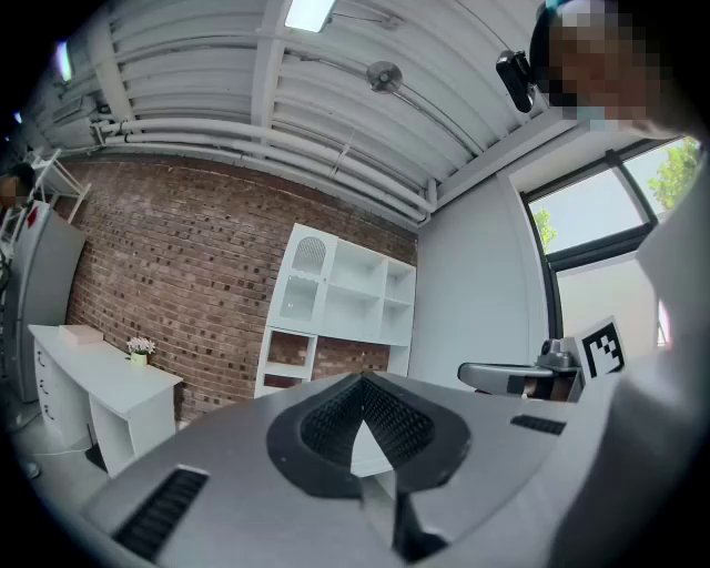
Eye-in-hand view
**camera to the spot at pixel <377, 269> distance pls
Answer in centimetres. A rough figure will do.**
Approximately 127cm

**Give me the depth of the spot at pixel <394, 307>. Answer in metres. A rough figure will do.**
Approximately 1.35m

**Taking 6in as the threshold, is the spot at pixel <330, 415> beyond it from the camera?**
No

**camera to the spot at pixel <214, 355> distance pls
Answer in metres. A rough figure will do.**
Approximately 0.87m

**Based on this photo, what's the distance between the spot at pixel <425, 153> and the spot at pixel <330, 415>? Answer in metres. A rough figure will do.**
Approximately 1.80m

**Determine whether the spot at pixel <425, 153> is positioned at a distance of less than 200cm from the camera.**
Yes

